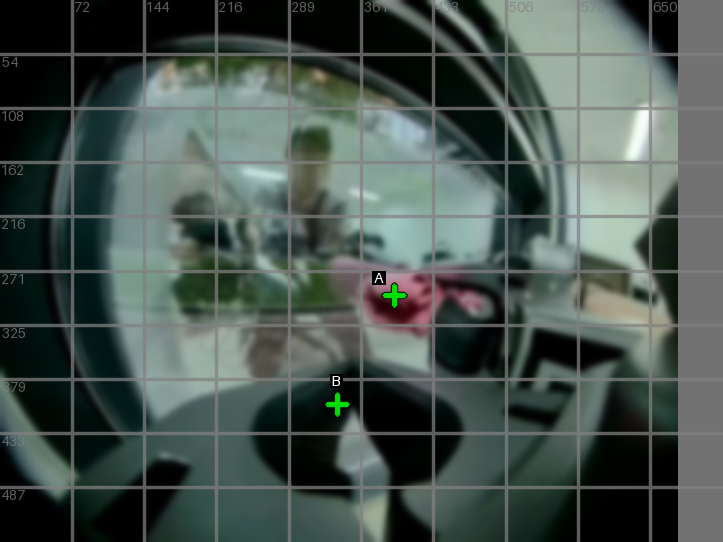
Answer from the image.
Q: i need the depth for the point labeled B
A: about 8.1 centimetres
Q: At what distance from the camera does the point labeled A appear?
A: about 15.0 centimetres
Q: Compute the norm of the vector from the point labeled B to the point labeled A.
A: about 10.1 centimetres
